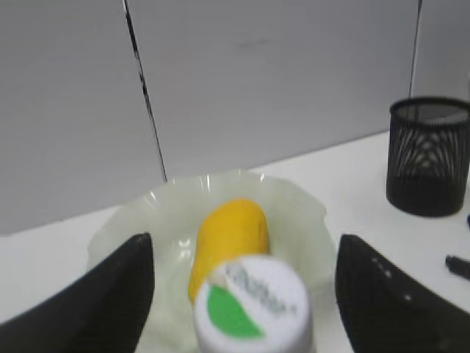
| the plate near [172, 212] lateral offset from the gripper axis | Left 7.0 centimetres. |
| forward distance from the gripper tips along the approach axis to the plate near [172, 212] | 23.3 centimetres. |
